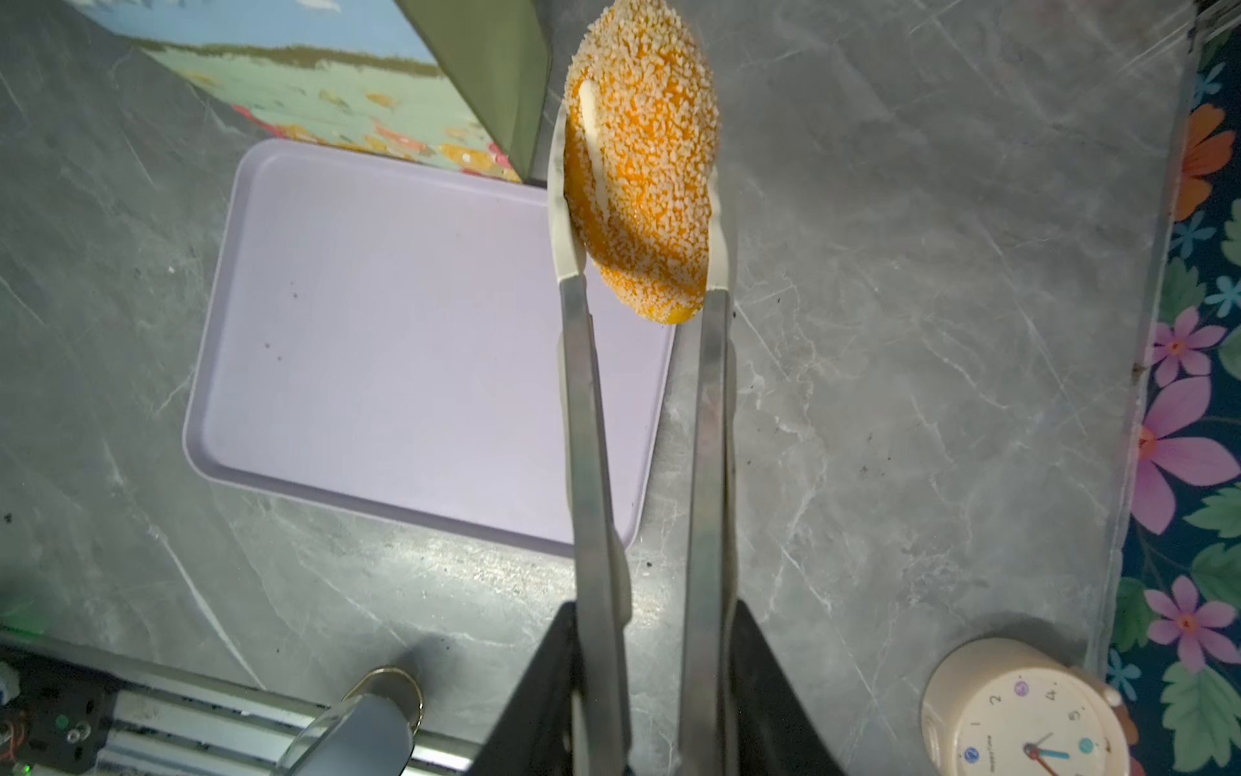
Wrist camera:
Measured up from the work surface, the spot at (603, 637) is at 28.2cm.
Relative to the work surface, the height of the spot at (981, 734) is 3.6cm.
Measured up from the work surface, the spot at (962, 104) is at 0.0cm.
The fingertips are 26.4cm off the work surface.
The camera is 36.0cm above the work surface.
